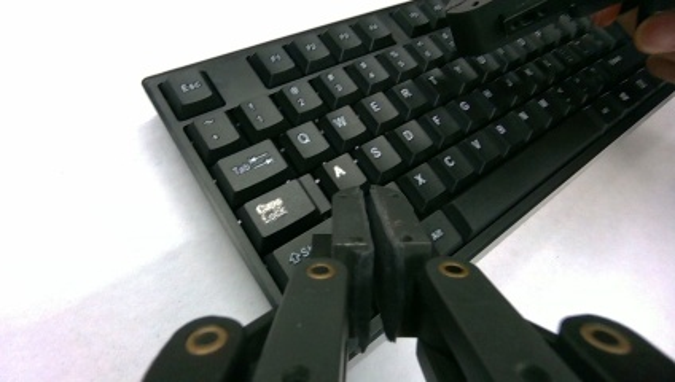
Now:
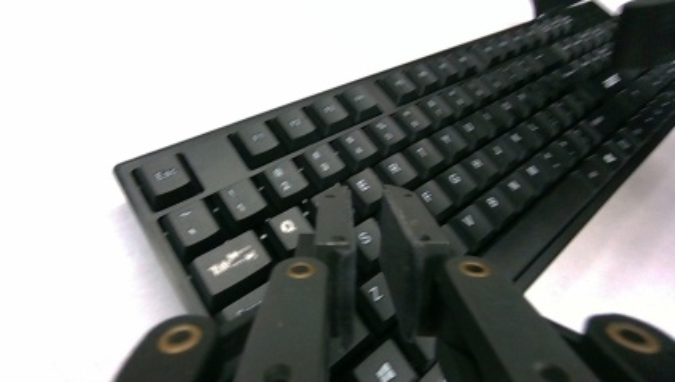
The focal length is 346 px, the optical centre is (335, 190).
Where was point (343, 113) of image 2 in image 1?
[357, 41]
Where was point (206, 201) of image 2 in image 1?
[227, 113]
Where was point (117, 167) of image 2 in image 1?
[144, 81]
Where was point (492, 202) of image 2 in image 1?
[501, 129]
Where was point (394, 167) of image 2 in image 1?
[405, 92]
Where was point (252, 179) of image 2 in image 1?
[270, 96]
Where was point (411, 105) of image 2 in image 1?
[424, 37]
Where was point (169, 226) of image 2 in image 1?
[195, 134]
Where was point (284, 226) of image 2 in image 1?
[300, 138]
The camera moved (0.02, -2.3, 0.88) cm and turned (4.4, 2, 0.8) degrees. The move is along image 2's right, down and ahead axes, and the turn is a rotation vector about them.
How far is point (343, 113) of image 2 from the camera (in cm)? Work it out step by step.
Match in image 1: (357, 41)
Lens distortion: small
Corrected for the turn = (357, 41) rotated by (-4.4, -2, -0.8) degrees = (343, 72)
Shift in y = 72 - 113 = -41 px
Pixels from centre = 72 - 190 = -118 px
Depth = (focal length × move down - pixels from centre × move ahead) / shift = (346 × (-2.3) - (-118) × 0.88) / (-41) = (-795.8 - (-103.84)) / (-41) = -691.96 / (-41) = 16.9 cm
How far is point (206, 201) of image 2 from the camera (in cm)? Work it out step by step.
Match in image 1: (227, 113)
Lens distortion: small
Corrected for the turn = (227, 113) rotated by (-4.4, -2, -0.8) degrees = (214, 141)
Shift in y = 141 - 201 = -60 px
Pixels from centre = 141 - 190 = -49 px
Depth = (focal length × move down - pixels from centre × move ahead) / shift = (346 × (-2.3) - (-49) × 0.88) / (-60) = (-795.8 - (-43.12)) / (-60) = -752.68 / (-60) = 12.5 cm
